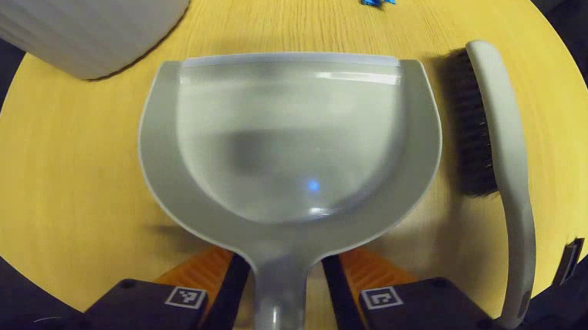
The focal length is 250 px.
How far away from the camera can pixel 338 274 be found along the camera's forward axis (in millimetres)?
100

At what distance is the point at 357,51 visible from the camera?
18.9cm

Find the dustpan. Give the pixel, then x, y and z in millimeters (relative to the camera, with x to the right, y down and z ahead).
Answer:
(291, 139), at (-2, -20, 168)

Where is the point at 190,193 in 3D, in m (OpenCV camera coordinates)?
(-0.066, 0.022, 0.147)

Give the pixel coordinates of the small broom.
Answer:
(502, 162)

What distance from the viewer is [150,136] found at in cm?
13.6

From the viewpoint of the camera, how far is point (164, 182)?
0.135m

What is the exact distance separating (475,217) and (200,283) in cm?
21.9

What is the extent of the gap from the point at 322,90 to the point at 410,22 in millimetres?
152

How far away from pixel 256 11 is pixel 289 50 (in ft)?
0.223

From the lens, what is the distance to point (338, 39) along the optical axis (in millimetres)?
190

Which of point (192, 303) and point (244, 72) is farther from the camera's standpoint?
point (244, 72)

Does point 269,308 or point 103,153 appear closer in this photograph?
point 269,308

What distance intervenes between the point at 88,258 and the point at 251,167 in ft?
0.675

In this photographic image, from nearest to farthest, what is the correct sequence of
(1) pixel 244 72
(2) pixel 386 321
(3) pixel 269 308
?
(2) pixel 386 321
(3) pixel 269 308
(1) pixel 244 72

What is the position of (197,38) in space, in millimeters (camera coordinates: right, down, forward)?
(-90, -135, 191)

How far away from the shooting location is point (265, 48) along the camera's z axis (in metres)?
0.188

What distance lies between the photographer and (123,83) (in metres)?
0.185

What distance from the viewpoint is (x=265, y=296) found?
0.332ft
